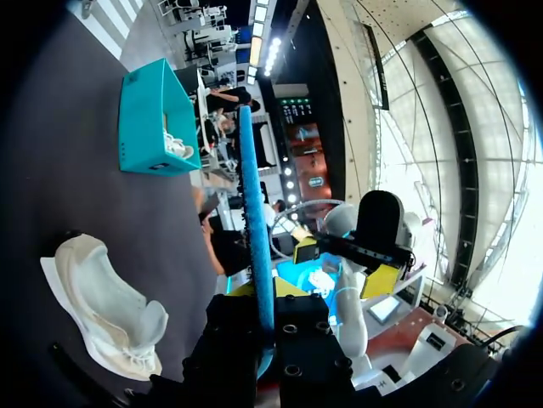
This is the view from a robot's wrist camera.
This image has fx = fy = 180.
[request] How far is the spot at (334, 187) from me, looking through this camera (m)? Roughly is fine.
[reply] about 6.27 m
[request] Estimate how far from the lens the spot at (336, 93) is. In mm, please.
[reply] about 5136 mm
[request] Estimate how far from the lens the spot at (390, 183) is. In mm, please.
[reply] about 4731 mm
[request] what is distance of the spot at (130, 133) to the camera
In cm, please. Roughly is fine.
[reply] about 31 cm
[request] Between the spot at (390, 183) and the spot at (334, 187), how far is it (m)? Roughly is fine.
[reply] about 2.11 m
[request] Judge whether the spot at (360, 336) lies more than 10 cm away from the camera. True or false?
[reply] true
